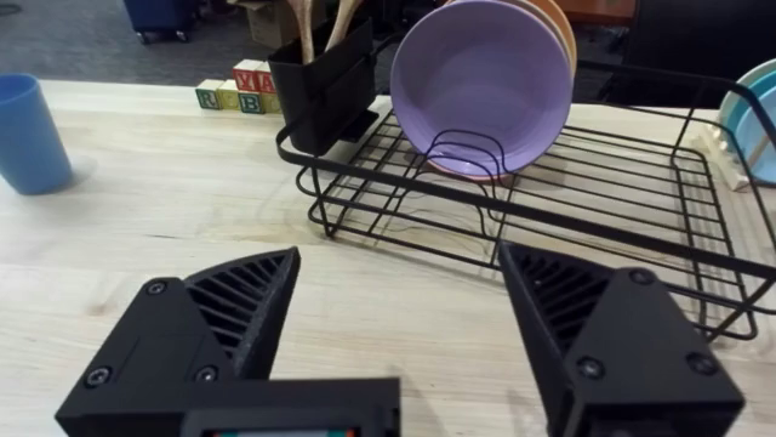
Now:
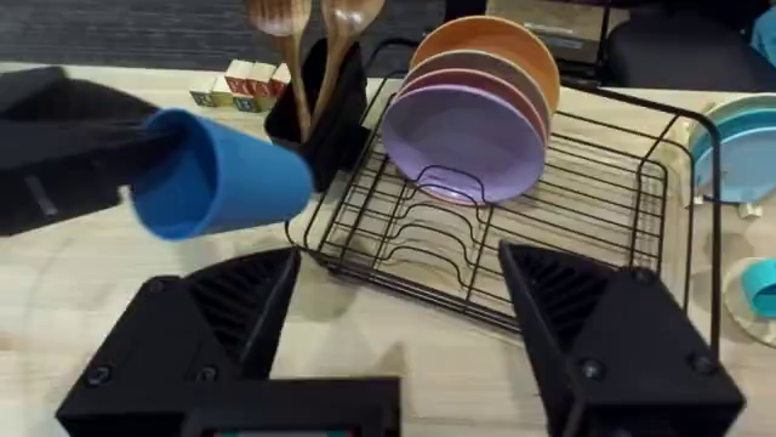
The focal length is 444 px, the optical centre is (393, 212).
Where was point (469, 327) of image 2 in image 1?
[498, 292]
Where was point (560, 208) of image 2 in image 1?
[589, 189]
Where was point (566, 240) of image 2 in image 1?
[601, 219]
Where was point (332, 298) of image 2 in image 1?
[324, 260]
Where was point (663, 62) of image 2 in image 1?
hidden
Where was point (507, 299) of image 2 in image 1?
hidden
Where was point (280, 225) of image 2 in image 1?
[271, 195]
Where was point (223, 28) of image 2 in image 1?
hidden
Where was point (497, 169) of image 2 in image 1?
[517, 127]
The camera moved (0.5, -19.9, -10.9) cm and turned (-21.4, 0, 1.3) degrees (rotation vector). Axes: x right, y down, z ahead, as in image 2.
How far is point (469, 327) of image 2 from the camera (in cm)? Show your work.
In image 1: (498, 292)
Lens distortion: small
Without the rotation = (498, 292) rotated by (21.4, 0, -1.3) degrees = (498, 122)
Shift in y = 122 - 327 = -205 px
Pixels from centre = 122 - 212 = -90 px
Depth = (focal length * move down - pixels from centre * move ahead) / shift = (444 * (-19.9) - (-90) * (-10.9)) / (-205) = (-8835.6 - 981) / (-205) = -9816.6 / (-205) = 47.9 cm
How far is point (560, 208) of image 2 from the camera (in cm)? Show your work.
In image 1: (589, 189)
Lens distortion: small
Without the rotation = (589, 189) rotated by (21.4, 0, -1.3) degrees = (606, 6)
Shift in y = 6 - 208 = -202 px
Pixels from centre = 6 - 212 = -206 px
Depth = (focal length * move down - pixels from centre * move ahead) / shift = (444 * (-19.9) - (-206) * (-10.9)) / (-202) = (-8835.6 - 2245.4) / (-202) = -11081 / (-202) = 54.9 cm
